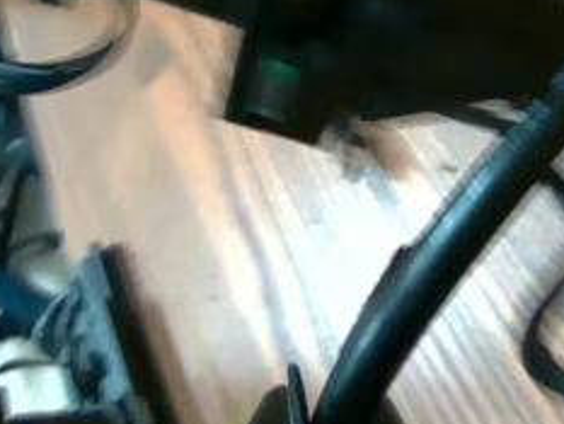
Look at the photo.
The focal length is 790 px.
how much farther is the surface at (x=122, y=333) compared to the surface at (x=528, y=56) 355 mm
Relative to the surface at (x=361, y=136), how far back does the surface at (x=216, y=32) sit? 112 mm
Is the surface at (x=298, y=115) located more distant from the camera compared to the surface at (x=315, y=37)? yes
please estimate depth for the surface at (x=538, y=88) 147 mm
